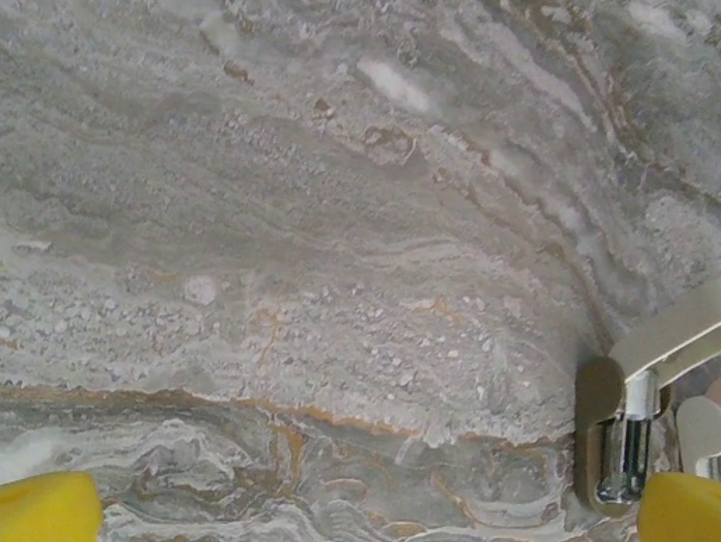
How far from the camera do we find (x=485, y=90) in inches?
9.58

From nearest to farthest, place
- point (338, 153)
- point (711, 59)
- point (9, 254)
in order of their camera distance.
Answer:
point (9, 254) → point (338, 153) → point (711, 59)

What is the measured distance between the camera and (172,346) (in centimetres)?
18.5

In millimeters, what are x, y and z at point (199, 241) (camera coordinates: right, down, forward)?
(-56, -10, 193)

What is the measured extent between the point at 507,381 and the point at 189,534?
0.435ft

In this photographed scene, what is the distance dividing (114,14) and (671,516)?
8.60 inches

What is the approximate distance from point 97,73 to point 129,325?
8.8 cm

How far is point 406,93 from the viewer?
23.0 centimetres

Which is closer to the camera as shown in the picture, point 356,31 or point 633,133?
point 356,31

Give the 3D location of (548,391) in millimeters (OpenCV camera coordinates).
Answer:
(79, 51, 229)

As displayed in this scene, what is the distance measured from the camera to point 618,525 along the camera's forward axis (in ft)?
0.76

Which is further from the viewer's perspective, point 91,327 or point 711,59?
point 711,59

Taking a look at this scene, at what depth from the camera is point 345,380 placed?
202 mm

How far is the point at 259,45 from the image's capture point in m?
0.21

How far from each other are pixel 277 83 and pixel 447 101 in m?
0.07

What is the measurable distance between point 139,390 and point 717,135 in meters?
0.30

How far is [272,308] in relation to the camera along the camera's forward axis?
0.20 m

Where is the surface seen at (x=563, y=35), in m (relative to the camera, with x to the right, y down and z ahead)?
(0.096, -0.111, 0.263)

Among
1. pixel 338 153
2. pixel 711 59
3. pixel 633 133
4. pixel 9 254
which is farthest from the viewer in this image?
pixel 711 59

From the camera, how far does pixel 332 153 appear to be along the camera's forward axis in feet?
0.70

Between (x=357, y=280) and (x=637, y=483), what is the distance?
0.14 m

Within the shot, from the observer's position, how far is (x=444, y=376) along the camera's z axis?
21.5cm

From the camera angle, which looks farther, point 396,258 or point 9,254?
point 396,258
